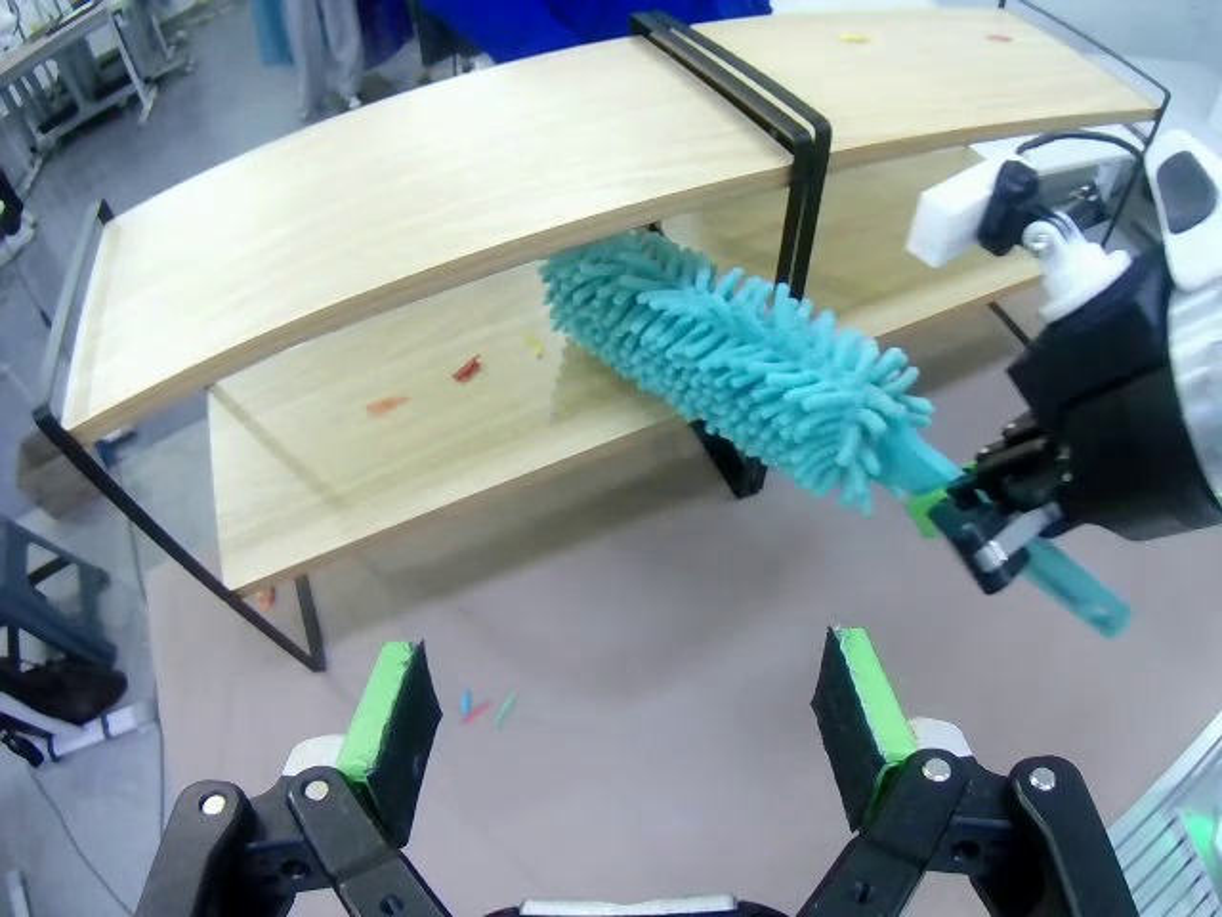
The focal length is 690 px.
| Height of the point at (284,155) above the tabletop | 13 inches. |
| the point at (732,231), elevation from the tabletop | 6 inches. |
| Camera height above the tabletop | 21 inches. |
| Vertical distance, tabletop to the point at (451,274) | 13 inches. |
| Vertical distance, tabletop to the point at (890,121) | 13 inches. |
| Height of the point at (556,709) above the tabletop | 0 inches. |
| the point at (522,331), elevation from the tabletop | 6 inches. |
